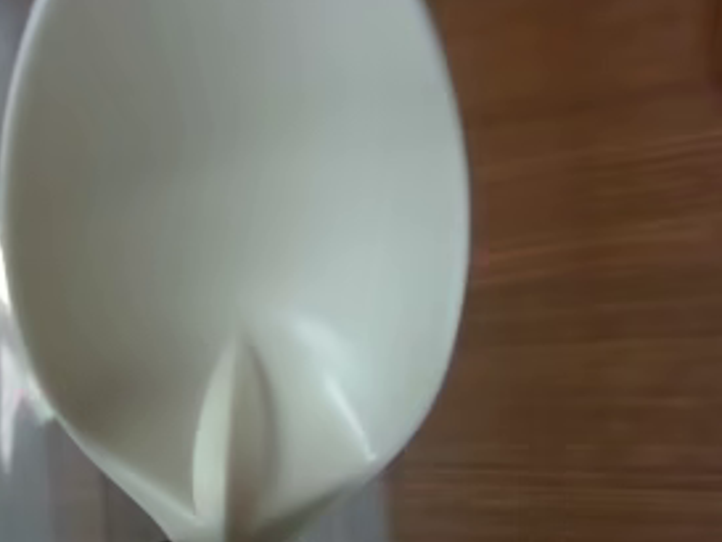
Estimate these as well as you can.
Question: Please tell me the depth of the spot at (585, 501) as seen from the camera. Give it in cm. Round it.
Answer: 27 centimetres

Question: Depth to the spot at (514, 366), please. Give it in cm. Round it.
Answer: 28 centimetres

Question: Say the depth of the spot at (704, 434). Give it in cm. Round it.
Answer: 27 centimetres

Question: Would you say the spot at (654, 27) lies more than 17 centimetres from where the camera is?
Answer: yes

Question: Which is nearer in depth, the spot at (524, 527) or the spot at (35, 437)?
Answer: the spot at (524, 527)

